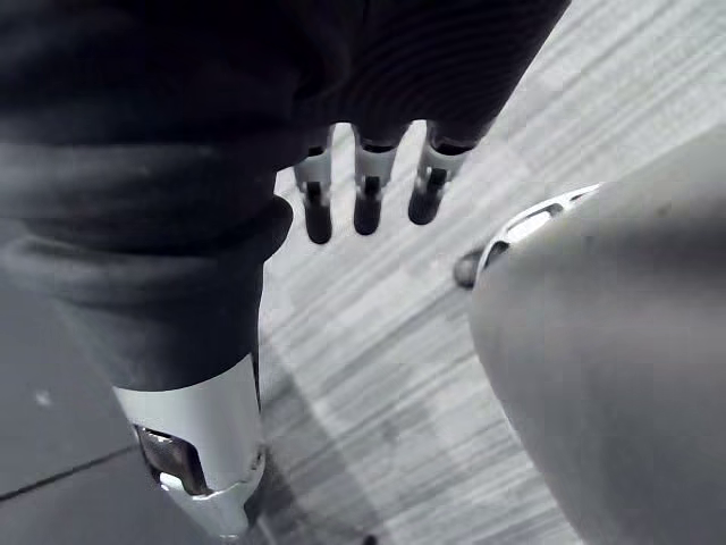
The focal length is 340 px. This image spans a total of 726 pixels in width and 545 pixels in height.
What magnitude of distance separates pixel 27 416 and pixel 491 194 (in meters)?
0.639

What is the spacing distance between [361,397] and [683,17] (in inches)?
29.76

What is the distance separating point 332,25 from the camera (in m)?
0.046

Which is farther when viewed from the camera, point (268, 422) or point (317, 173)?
point (268, 422)

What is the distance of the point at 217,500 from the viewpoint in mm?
77

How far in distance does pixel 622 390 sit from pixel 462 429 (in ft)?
1.606

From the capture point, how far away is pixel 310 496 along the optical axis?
65.4 centimetres

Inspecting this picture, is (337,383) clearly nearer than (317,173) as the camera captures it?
No

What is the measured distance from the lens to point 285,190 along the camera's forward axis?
70.9 cm

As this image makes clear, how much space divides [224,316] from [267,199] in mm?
23

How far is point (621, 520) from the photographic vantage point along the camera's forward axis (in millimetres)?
121

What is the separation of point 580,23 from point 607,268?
601mm

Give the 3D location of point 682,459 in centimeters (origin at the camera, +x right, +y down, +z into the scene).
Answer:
(9.3, 4.9, 9.5)

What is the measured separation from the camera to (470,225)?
0.564m

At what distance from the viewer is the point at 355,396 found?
62.7 cm

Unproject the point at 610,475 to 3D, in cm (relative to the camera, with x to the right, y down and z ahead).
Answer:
(9.2, 6.8, 12.2)

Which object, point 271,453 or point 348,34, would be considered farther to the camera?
point 271,453

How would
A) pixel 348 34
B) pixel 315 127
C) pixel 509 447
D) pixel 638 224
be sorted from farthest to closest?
pixel 509 447 > pixel 638 224 > pixel 315 127 > pixel 348 34

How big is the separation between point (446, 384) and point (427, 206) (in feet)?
1.519

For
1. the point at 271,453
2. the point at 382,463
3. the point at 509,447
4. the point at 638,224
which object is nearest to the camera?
the point at 638,224

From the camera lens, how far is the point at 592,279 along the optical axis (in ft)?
0.448

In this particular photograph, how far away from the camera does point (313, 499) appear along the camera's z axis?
65.1 centimetres

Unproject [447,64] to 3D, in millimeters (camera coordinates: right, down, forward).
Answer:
(19, -44, 69)
